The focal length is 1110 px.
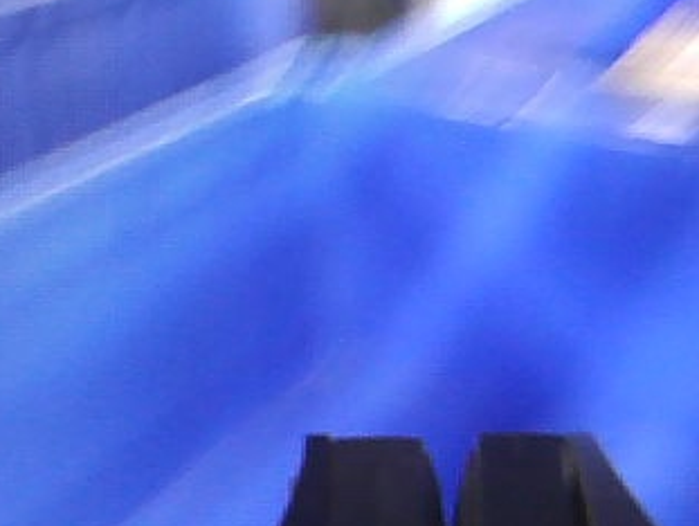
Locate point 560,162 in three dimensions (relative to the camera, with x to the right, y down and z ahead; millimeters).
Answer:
(92, -43, 479)

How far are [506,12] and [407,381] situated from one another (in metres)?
0.25

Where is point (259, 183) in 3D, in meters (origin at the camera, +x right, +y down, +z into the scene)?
(-0.040, -0.036, 0.504)

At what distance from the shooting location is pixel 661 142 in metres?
0.45

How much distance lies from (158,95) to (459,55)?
0.885ft

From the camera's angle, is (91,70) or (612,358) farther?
(91,70)

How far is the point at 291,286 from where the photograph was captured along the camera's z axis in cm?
54.6

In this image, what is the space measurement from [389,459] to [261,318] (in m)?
0.42

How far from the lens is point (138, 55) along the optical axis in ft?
2.58

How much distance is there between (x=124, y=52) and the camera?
30.44 inches

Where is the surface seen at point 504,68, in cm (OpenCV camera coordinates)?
(9.6, -12.1, 68.6)

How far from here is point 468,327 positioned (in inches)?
21.49

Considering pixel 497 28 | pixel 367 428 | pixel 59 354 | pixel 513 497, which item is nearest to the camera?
pixel 513 497

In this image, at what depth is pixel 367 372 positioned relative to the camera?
57.9 cm

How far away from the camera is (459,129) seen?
0.50 metres

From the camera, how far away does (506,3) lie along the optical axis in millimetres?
688

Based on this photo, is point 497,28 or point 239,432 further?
point 497,28

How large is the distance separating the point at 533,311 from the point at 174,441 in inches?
6.81

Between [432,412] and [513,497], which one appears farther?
[432,412]

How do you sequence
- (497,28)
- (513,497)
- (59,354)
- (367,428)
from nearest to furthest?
1. (513,497)
2. (59,354)
3. (367,428)
4. (497,28)

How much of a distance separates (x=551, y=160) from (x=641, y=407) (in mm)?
125

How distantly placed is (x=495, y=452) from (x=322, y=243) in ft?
1.46

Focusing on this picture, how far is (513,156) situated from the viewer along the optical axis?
0.49m
